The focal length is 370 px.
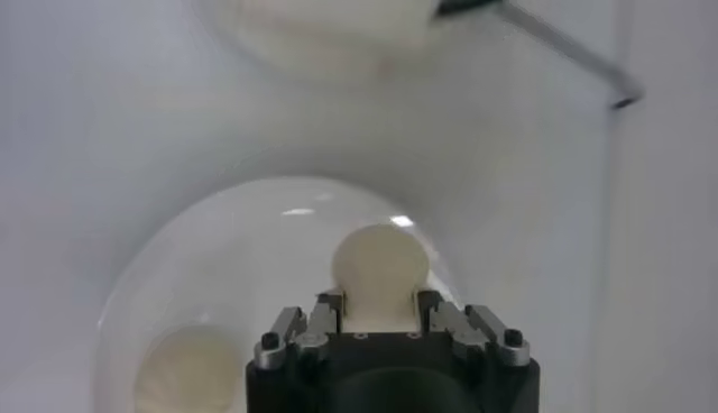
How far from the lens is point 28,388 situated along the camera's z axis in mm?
286

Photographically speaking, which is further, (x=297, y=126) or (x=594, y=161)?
(x=594, y=161)

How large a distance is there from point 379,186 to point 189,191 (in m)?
0.17

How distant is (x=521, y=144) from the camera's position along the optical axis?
1.303 feet

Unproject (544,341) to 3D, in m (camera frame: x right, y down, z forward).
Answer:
(0.200, 0.144, 0.408)

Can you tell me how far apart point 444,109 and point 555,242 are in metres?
0.19

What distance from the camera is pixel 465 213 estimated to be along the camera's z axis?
38.1 centimetres

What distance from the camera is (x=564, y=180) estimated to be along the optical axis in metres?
0.41

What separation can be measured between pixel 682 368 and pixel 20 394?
0.68m

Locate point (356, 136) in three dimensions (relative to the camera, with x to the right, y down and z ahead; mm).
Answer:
(-7, -70, 352)

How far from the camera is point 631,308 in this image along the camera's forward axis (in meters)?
0.43

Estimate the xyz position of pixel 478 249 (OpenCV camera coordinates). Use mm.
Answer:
(119, 40, 385)

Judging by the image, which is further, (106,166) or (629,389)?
(629,389)

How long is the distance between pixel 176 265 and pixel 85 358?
10.1 centimetres

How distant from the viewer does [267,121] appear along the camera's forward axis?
33.2 cm

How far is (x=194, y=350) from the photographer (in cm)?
31.2

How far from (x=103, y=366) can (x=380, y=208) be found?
0.841 feet

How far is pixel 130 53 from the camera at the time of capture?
0.30 metres

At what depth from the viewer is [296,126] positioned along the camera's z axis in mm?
338

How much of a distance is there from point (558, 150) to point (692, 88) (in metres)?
0.21
